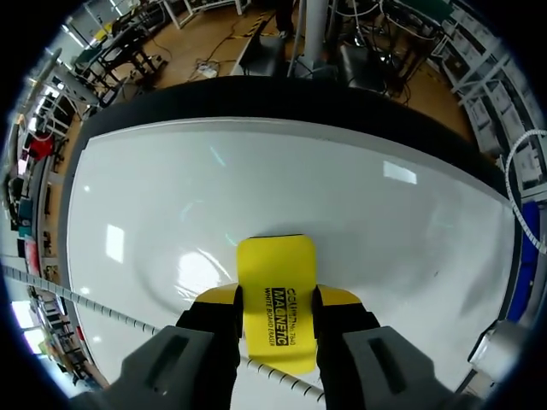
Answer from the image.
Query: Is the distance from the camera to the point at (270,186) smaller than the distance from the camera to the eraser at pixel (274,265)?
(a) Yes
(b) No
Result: b
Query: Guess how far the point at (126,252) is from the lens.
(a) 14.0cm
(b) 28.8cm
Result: a
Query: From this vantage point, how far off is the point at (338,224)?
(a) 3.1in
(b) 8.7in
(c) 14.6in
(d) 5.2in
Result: d
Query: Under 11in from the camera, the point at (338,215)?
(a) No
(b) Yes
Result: b
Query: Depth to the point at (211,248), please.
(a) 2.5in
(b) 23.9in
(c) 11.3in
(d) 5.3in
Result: d
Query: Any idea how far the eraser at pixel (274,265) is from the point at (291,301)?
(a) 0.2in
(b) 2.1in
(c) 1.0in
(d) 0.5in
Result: c
